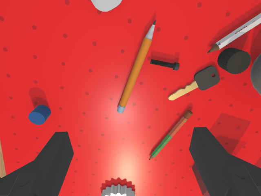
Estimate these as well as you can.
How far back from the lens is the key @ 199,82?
165 mm
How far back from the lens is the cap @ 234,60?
140 mm
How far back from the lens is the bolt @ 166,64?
153 mm
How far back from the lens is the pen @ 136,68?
152 mm
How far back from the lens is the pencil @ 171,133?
194 mm
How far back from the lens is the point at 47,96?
175 mm
